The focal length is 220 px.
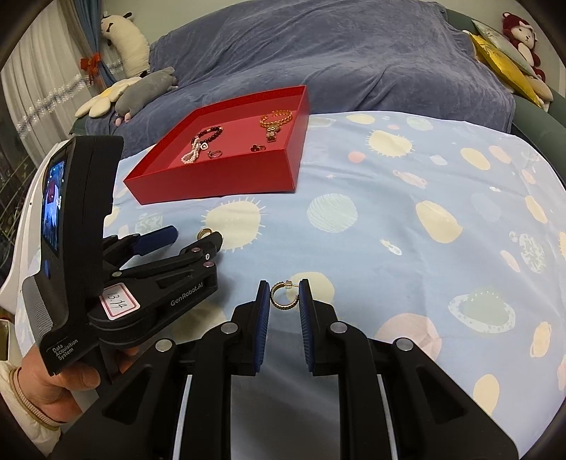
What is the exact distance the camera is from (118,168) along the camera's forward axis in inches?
16.36

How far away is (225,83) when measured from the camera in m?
0.735

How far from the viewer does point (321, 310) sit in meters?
0.093

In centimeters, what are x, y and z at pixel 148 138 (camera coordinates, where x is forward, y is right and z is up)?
(83.7, -64.8, 44.2)

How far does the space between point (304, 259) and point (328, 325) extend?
9.3 cm

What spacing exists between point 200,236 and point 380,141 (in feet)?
0.824

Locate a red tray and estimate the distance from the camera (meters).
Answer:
(219, 177), 0.216 meters

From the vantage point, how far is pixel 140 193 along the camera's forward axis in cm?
25.6

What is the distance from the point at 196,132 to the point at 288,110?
197 mm

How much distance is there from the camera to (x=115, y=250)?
0.458 feet

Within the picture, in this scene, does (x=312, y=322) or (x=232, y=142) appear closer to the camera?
(x=312, y=322)

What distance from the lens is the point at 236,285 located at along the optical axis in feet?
0.546

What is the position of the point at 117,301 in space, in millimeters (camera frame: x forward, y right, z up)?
(81, -82, -35)

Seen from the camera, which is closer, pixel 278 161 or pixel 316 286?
pixel 316 286

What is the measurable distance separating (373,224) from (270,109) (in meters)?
0.307

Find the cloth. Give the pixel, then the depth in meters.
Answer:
(425, 219), 0.163 meters

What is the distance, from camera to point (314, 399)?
10.2 centimetres

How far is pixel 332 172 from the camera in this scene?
0.227 meters
